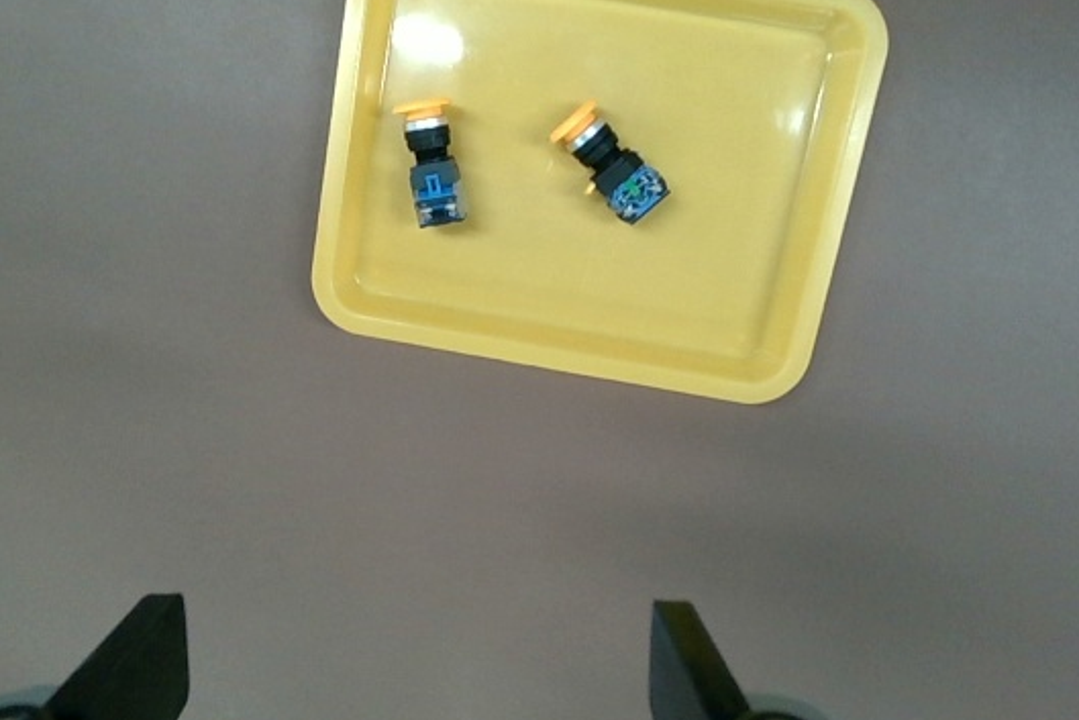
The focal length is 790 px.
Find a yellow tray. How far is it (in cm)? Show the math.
Position in the image: (739, 76)
Edges: (332, 117), (847, 202)
Apparent size = sqrt((847 - 332)^2 + (202 - 117)^2) = 522 px
Real size ≈ 33.2 cm
Depth = focal length * real size / apparent size = 790 * 33.2 / 522 = 50.2 cm
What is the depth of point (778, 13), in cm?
49.3
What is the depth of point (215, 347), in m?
0.57
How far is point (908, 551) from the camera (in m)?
0.56
